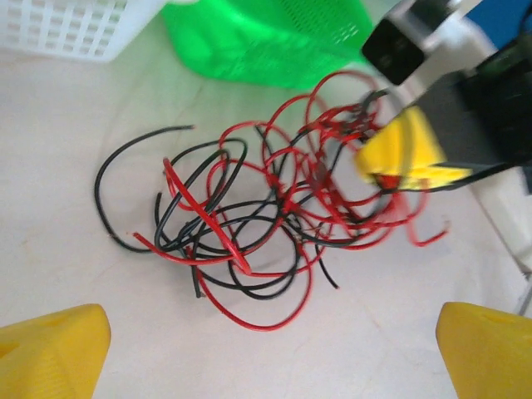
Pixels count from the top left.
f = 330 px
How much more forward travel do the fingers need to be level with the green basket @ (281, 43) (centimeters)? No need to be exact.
24

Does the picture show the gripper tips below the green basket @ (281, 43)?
yes

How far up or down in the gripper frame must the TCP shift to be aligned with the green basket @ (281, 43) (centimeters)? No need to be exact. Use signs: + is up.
7

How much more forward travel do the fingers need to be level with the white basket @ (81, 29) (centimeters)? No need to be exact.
17

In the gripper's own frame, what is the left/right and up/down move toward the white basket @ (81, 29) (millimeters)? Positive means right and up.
[-125, 80]

